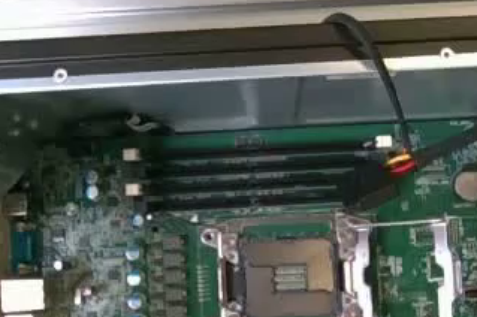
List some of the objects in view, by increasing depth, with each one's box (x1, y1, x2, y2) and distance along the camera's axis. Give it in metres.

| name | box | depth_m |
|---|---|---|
| black power cable | [324, 12, 413, 153] | 0.204 |
| black RAM slot | [145, 156, 372, 179] | 0.353 |
| black RAM slot | [151, 141, 374, 161] | 0.354 |
| black RAM slot | [144, 173, 342, 200] | 0.354 |
| black RAM slot | [148, 188, 339, 212] | 0.355 |
| black RAM slot | [147, 182, 338, 205] | 0.355 |

